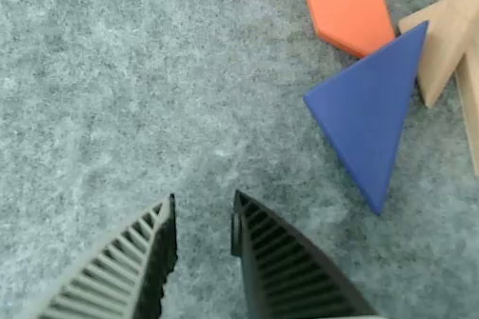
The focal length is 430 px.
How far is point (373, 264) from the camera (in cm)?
14.5
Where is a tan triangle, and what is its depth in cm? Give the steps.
Position in the image: (456, 16)
Edge pixels: (417, 12), (469, 42)
Apparent size = sqrt((469 - 417)**2 + (42 - 12)**2) = 60 px
Real size ~ 2.1 cm
Depth = focal length * real size / apparent size = 430 * 2.1 / 60 = 15.1 cm
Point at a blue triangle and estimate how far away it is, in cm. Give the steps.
Position in the image: (358, 107)
Edge pixels: (306, 94), (404, 118)
Apparent size = sqrt((404 - 306)**2 + (118 - 94)**2) = 101 px
Real size ~ 3.3 cm
Depth = focal length * real size / apparent size = 430 * 3.3 / 101 = 14.0 cm
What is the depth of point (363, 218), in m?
0.148
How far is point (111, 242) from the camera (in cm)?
10.6
